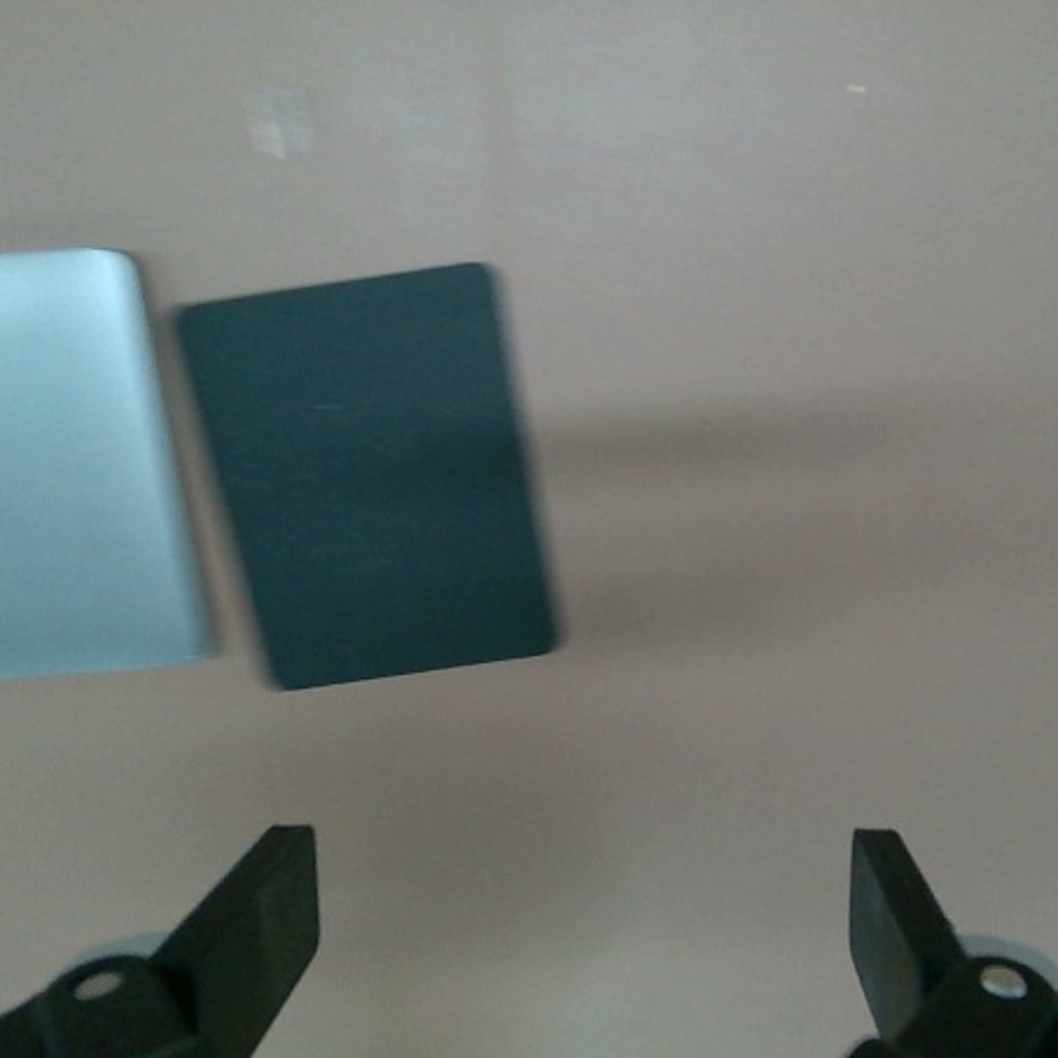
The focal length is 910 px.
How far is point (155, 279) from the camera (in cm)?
43.3
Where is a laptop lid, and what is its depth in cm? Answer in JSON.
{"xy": [40, 557], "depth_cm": 45.7}
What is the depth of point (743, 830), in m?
0.531
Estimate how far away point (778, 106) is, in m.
0.426
